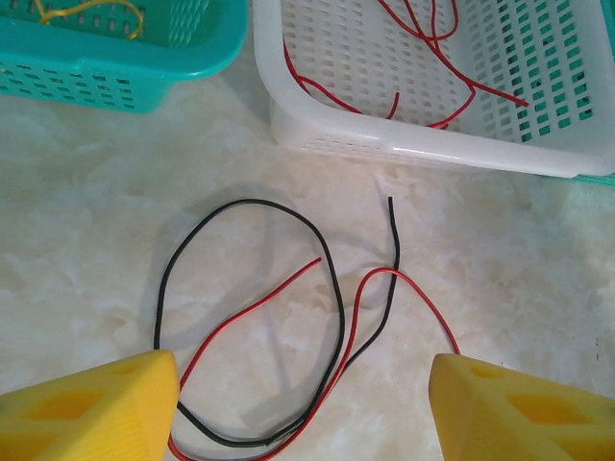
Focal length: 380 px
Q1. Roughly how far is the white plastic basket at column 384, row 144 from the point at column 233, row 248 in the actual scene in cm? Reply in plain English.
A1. About 12.1 cm, straight-line.

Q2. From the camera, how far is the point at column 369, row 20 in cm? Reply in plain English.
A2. 32.8 cm from the camera.

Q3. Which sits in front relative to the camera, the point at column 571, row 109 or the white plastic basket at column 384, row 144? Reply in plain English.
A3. Should be the white plastic basket at column 384, row 144.

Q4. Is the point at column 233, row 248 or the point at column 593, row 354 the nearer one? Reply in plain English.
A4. Should be the point at column 233, row 248.

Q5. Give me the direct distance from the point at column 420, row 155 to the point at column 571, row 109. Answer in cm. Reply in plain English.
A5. Around 17.4 cm, point to point.

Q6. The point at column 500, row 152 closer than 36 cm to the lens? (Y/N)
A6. Y

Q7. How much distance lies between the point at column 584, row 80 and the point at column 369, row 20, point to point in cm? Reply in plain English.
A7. Approximately 17.4 cm.

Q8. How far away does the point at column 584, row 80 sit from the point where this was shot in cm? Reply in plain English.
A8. Looks like 27.4 cm.

